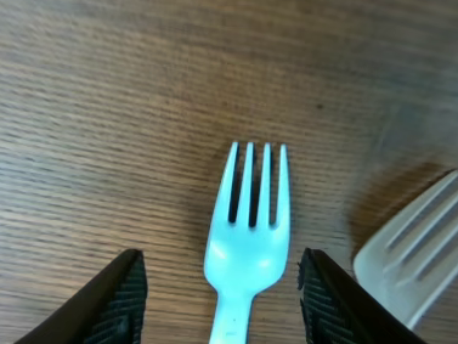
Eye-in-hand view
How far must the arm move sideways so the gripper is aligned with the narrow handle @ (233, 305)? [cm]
Right: 0.3 cm.
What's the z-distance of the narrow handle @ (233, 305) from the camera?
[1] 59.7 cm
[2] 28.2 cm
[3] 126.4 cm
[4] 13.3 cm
4
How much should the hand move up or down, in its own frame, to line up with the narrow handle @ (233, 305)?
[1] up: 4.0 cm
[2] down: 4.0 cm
2
